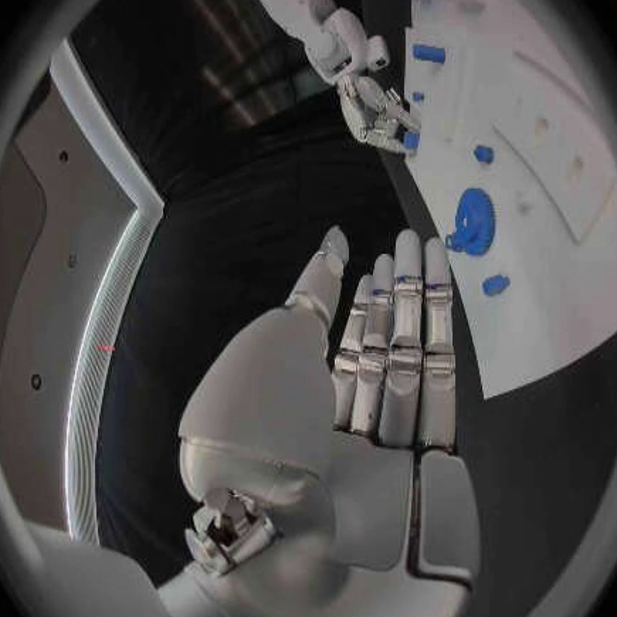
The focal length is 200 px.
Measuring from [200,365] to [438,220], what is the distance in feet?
2.855

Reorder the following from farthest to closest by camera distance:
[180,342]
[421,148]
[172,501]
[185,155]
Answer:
[185,155] > [180,342] > [172,501] > [421,148]

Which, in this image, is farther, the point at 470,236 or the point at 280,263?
the point at 280,263

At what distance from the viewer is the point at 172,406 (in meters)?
0.684

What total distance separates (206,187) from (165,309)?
32.24 inches

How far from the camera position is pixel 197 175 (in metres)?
1.230

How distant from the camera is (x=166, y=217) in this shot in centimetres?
123.2

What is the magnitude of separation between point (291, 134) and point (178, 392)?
54.53 inches

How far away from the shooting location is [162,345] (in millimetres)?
803

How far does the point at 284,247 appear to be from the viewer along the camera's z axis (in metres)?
0.883

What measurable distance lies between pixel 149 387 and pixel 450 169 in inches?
46.42

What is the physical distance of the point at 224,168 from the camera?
1237 millimetres

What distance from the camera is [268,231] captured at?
939 millimetres

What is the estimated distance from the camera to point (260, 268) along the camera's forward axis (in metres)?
0.862

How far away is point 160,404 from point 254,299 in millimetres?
593

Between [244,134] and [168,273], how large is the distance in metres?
0.883

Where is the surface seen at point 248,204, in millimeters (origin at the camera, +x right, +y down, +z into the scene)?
(-349, -488, 1054)

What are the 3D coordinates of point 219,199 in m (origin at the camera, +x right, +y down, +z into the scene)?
(-0.593, -0.586, 1.144)

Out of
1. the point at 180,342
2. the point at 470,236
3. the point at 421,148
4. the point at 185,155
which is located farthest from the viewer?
the point at 185,155

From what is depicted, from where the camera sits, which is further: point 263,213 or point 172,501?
point 263,213

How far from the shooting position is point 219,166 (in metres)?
1.221

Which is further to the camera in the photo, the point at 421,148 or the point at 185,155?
the point at 185,155

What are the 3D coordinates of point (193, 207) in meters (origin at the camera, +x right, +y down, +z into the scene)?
(-0.818, -0.582, 1.181)
